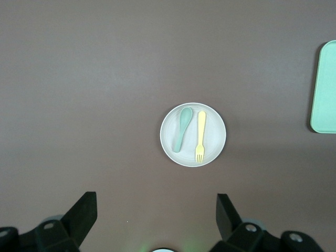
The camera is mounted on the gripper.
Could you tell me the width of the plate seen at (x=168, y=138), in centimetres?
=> It measures about 20.3 cm.
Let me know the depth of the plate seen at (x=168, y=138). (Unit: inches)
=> About 25.4 in.
